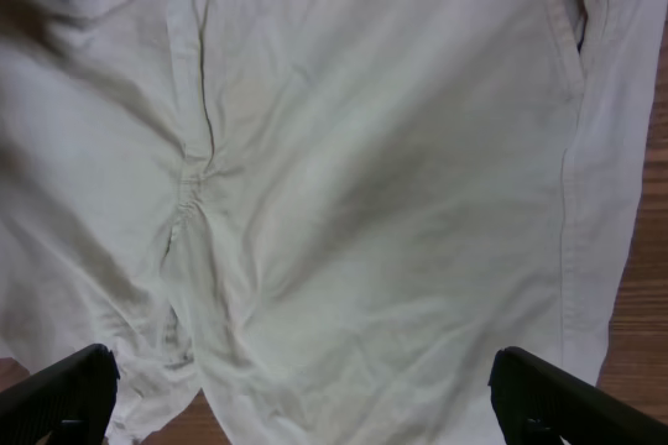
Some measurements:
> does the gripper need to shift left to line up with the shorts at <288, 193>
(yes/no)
yes
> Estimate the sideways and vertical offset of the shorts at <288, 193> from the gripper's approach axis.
left: 0.011 m and down: 0.029 m
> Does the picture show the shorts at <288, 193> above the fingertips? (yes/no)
yes
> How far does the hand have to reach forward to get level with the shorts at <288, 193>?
roughly 0.195 m
